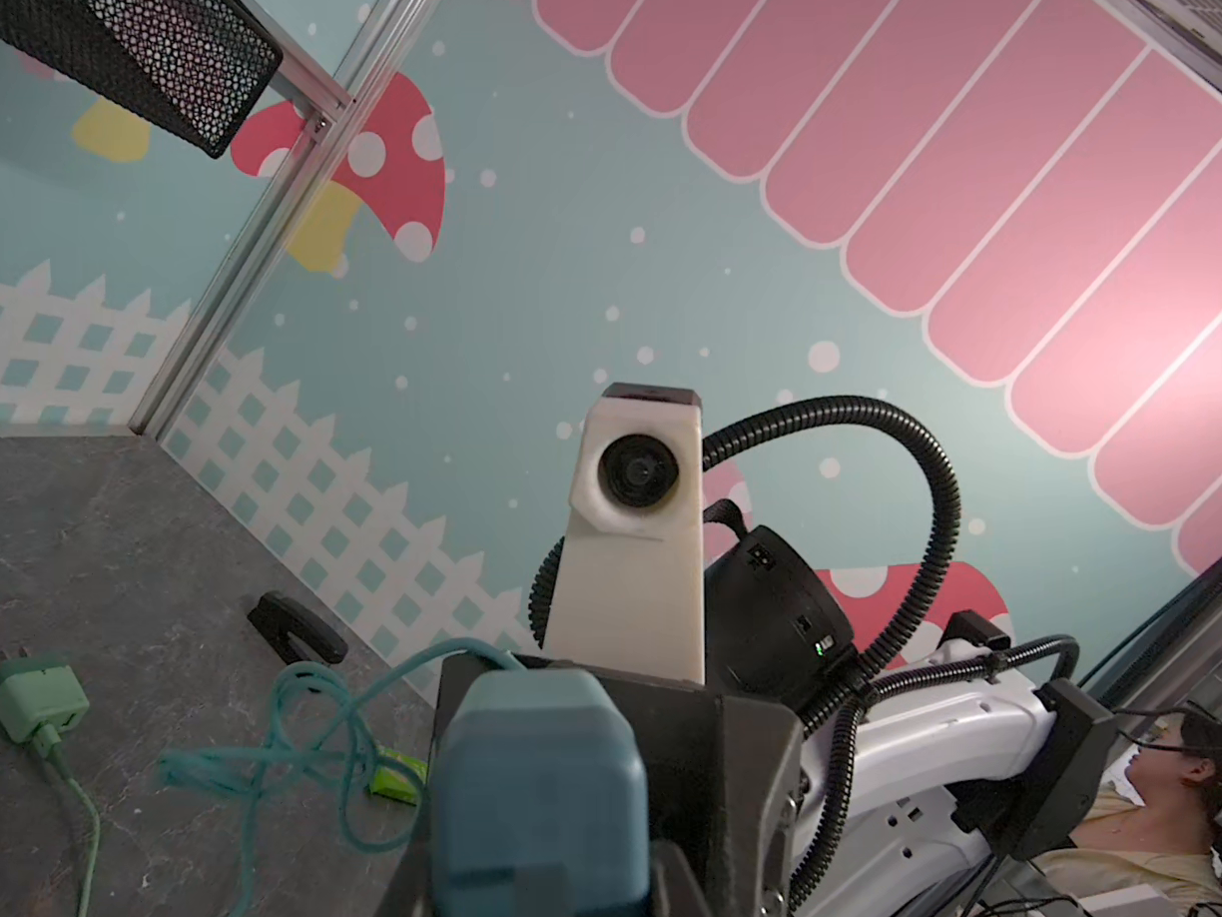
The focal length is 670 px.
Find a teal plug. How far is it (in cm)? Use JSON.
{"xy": [40, 703], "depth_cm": 42.1}
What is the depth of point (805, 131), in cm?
69.3
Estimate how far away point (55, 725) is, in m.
0.429
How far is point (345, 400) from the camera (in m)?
0.821
